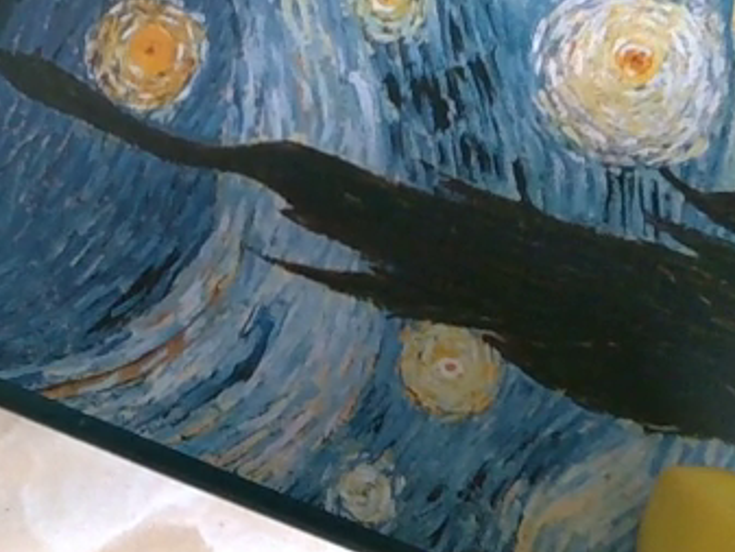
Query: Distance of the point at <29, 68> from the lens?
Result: about 3.6 in
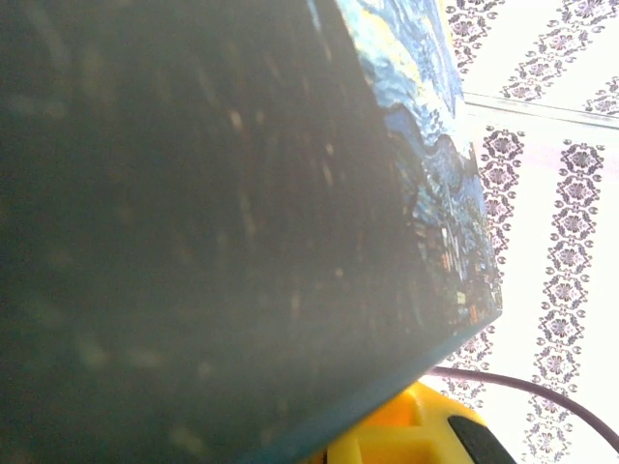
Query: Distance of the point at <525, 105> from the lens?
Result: about 26.5 in
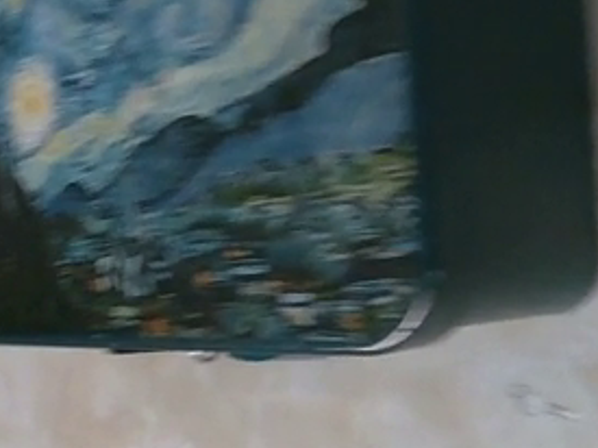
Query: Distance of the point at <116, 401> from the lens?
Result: about 12.2 in
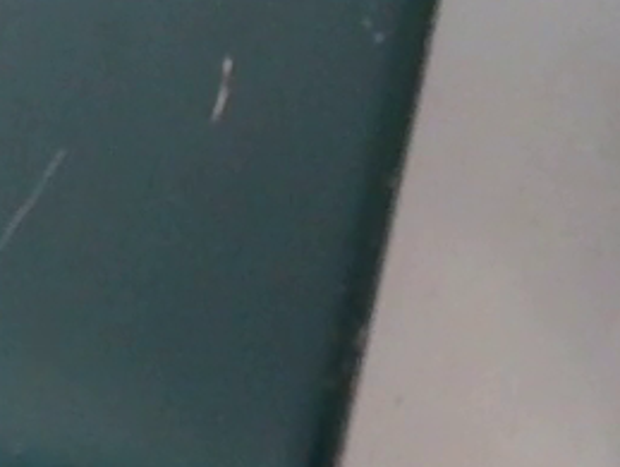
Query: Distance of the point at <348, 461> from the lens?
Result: about 1.9 in
